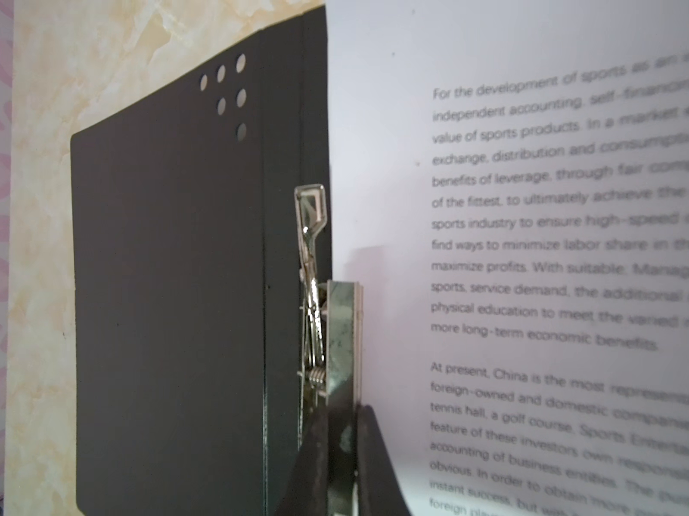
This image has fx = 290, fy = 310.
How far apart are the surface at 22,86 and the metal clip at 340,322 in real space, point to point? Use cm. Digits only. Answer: 44.7
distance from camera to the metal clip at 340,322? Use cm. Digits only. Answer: 9.3
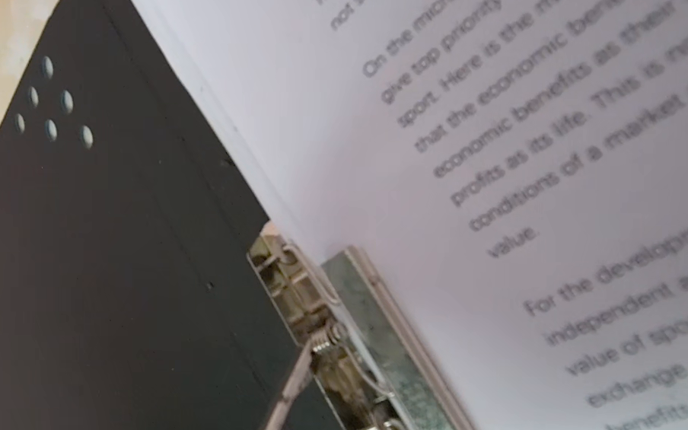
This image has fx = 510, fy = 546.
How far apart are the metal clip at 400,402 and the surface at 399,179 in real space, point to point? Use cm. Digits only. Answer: 5.0
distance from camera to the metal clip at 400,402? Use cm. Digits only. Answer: 13.0
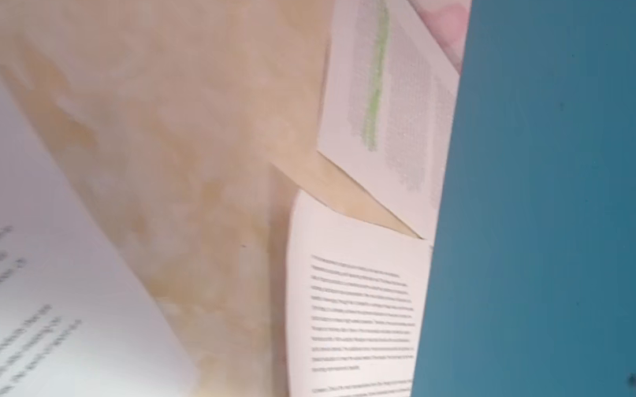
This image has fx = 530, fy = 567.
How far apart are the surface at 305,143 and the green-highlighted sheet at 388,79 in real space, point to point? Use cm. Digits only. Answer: 14.7
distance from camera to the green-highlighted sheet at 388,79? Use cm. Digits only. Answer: 49.1
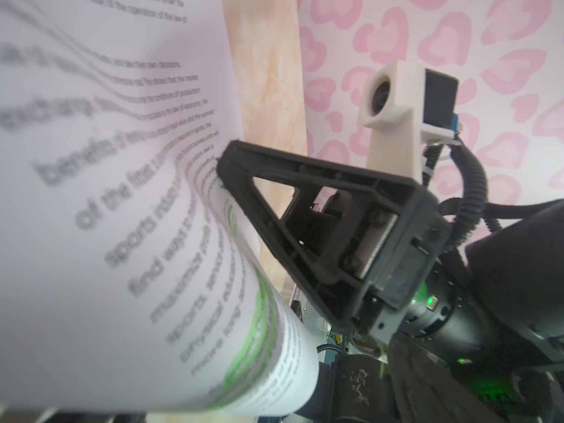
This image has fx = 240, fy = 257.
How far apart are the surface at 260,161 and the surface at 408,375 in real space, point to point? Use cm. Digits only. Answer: 9.0
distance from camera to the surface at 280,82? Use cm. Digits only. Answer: 26.1
